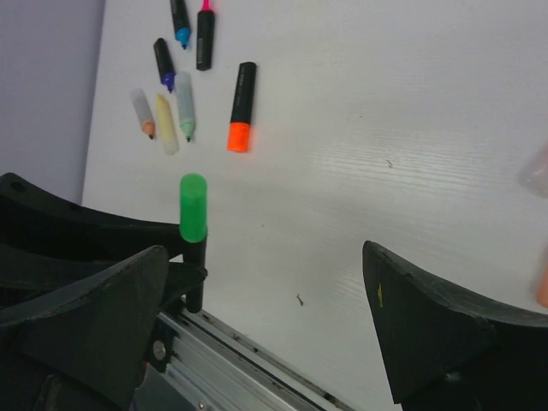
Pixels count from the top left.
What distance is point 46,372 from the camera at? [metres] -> Roughly 0.071 metres.
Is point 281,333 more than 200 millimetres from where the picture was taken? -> Yes.
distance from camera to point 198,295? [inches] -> Roughly 9.2 inches.
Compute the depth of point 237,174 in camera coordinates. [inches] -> Roughly 16.3 inches.
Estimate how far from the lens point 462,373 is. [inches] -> Roughly 2.7 inches.
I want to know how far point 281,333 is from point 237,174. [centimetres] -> Roughly 19.0 centimetres.
